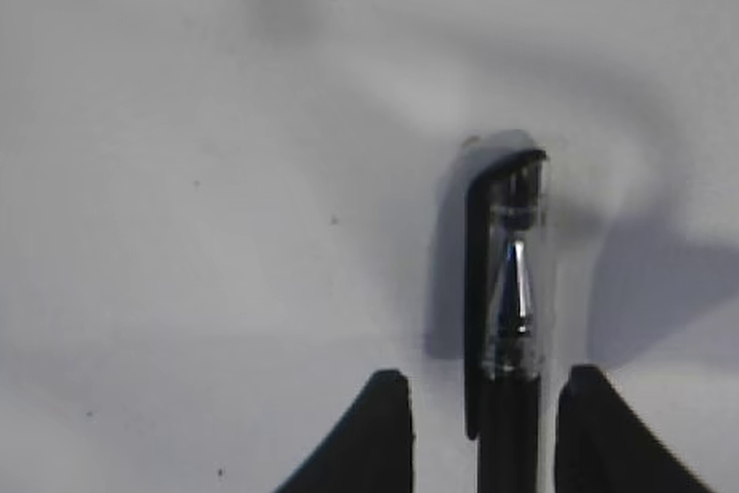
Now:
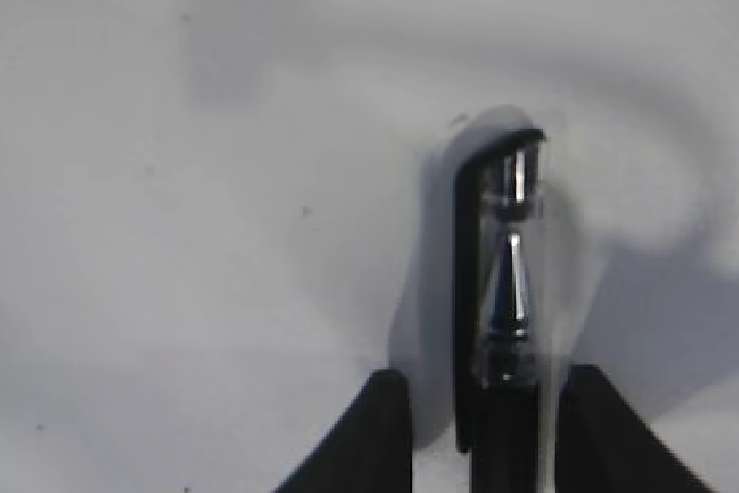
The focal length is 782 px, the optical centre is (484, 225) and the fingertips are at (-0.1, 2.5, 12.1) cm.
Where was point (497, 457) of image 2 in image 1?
[502, 440]
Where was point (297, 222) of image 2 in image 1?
[330, 229]
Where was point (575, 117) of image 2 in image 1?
[574, 135]
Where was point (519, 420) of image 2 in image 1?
[522, 409]
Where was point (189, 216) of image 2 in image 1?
[233, 219]
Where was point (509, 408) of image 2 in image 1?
[512, 399]
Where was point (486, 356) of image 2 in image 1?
[493, 351]
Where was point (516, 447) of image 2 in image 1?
[519, 433]
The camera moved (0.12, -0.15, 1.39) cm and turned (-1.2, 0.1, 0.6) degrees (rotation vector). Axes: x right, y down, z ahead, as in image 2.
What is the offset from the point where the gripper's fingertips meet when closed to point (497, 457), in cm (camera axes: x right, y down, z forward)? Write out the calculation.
In image 1: (502, 440)
Lens distortion: small
Without the rotation = (502, 440) rotated by (1.2, -0.1, -0.6) degrees = (503, 422)
Shift in y = 422 − 457 = -35 px
Pixels from centre = 422 − 225 = 197 px
Depth = (focal length × move down − pixels from centre × move ahead) ÷ shift = (782 × (-0.15) − 197 × 1.39) ÷ (-35) = (-117.3 − 273.83) ÷ (-35) = -391.13 ÷ (-35) = 11.2 cm
Right of the camera = (x − centre x) × depth ÷ focal length = (497 − 484) × 11.2 ÷ 782 = 0.2 cm
Down from the camera = (y − centre y) × depth ÷ focal length = (457 − 225) × 11.2 ÷ 782 = 3.3 cm
Offset = (right, down, depth) − fingertips = (0.2, 3.3, 11.2) − (-0.1, 2.5, 12.1) = (0.3, 0.8, -0.9) cm
If I closed now, would that point be between the fingertips? yes
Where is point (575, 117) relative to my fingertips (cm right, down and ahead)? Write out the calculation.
In image 1: (574, 135)
Lens distortion: small
Without the rotation = (574, 135) rotated by (1.2, -0.1, -0.6) degrees = (572, 117)
Shift in x = 572 − 575 = -3 px, too small to triangulate
Depth by eye ≈ 11.1 cm
Right of the camera = (x − centre x) × depth ÷ focal length = (575 − 484) × 11.1 ÷ 782 = 1.3 cm
Down from the camera = (y − centre y) × depth ÷ focal length = (117 − 225) × 11.1 ÷ 782 = -1.5 cm
Offset = (right, down, depth) − fingertips = (1.3, -1.5, 11.1) − (-0.1, 2.5, 12.1) = (1.4, -4.0, -1.0) cm
If I closed now, would that point be between the fingertips? no
